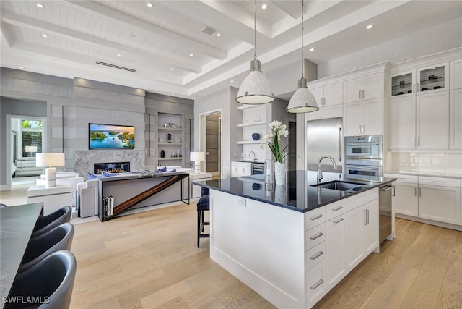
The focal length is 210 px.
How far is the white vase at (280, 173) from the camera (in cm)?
234.8
